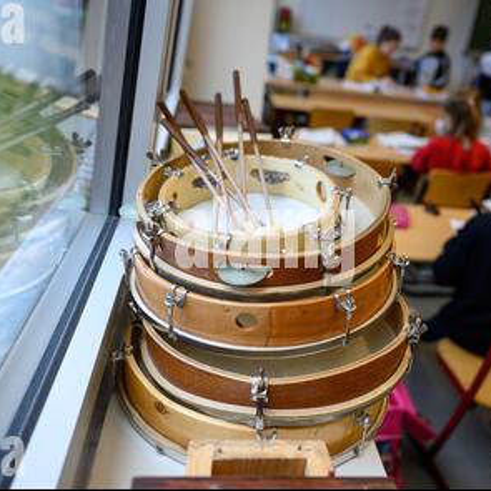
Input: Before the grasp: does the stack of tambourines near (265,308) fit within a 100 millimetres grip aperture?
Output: no
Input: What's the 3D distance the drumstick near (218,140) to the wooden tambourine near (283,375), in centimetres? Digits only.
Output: 32
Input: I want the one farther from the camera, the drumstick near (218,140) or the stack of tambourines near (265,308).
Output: drumstick
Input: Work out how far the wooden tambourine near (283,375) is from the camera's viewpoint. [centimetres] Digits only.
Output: 90
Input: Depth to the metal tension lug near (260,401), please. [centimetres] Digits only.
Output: 86
